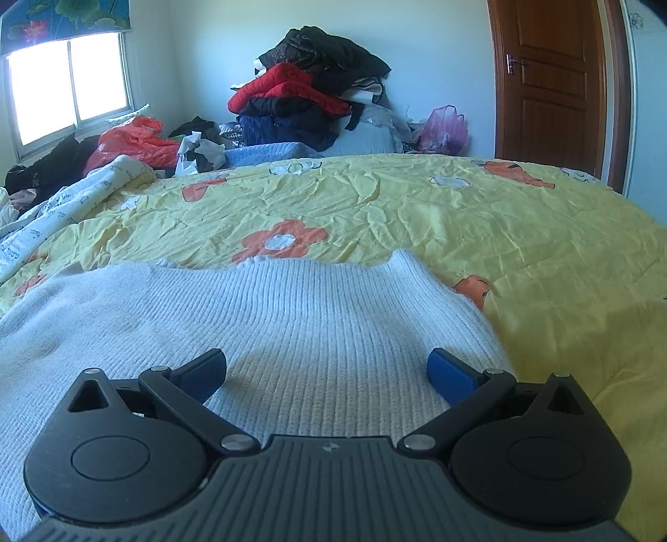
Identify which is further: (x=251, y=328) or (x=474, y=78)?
(x=474, y=78)

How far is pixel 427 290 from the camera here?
17.1 cm

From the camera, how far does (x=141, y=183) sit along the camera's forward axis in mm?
669

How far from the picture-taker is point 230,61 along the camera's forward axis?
1.989m

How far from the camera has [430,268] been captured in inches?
9.56

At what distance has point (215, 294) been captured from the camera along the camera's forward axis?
19.1cm

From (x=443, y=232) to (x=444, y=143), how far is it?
1.629 m

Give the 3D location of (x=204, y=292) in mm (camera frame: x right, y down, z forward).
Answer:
(-81, 8, 195)

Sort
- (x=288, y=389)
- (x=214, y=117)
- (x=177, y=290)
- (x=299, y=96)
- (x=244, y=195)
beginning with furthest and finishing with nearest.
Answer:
(x=214, y=117), (x=299, y=96), (x=244, y=195), (x=177, y=290), (x=288, y=389)

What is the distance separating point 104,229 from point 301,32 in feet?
5.710

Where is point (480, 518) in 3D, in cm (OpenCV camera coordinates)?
(2.5, 3.9, 3.5)

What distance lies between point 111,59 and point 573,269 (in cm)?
288.6

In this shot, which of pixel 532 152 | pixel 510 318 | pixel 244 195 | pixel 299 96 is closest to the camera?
pixel 510 318

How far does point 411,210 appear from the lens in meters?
0.341

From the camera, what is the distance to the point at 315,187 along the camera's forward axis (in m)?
0.444

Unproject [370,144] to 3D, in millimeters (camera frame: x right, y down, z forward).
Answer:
(234, -730, 1562)

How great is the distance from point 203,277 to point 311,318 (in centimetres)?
9.9

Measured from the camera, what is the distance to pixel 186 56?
2.045 m

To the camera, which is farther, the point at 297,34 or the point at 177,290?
the point at 297,34

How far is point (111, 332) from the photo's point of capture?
16.2cm

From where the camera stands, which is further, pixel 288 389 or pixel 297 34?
pixel 297 34

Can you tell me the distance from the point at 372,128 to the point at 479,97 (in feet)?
2.815

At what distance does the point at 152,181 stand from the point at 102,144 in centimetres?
39.9
